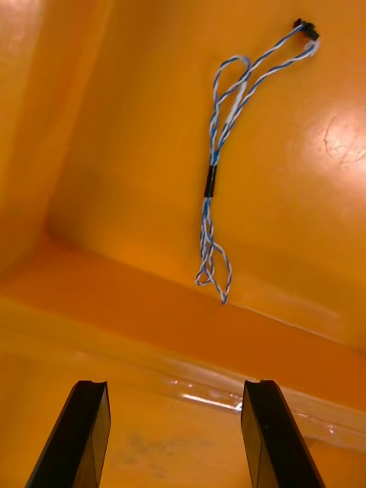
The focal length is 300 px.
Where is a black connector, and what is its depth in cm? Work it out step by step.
Pixel: (308, 29)
Endpoints: (296, 20), (318, 36)
Size in the image = √((318 − 296)² + (36 − 20)²) = 27 px
Actual size ≈ 1.4 cm
Distance from the camera = focal length × actual size / size in the image = 300 × 1.4 / 27 = 15.6 cm
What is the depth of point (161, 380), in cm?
16.2
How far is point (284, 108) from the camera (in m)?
0.171
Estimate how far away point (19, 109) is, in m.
0.109
